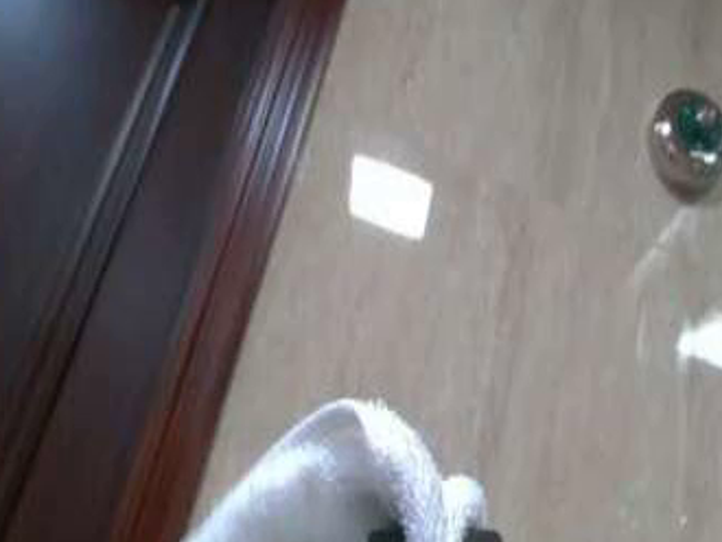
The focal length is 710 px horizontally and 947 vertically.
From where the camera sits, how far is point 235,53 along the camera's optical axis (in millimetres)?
872

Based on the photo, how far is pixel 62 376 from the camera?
2.375 feet

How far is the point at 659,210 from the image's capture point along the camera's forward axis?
0.73 meters

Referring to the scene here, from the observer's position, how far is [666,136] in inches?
29.42

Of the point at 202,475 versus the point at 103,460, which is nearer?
the point at 202,475

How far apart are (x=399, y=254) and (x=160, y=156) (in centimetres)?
30.4

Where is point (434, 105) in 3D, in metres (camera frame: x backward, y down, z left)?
(-0.753, -0.130, -0.078)

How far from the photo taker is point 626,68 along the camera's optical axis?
31.30 inches

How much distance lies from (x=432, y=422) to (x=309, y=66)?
30.5 cm

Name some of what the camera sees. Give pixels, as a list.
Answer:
- towel (344, 473)

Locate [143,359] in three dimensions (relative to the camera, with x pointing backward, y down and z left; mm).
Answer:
(-733, 68, 221)

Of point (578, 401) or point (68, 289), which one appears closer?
point (578, 401)

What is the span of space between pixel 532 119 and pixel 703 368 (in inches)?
10.19

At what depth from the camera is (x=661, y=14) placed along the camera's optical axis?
0.83 meters

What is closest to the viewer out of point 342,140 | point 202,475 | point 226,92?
point 202,475

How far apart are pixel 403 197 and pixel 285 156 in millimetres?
120

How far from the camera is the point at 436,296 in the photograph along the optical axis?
678mm

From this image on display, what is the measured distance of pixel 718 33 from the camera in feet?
2.72
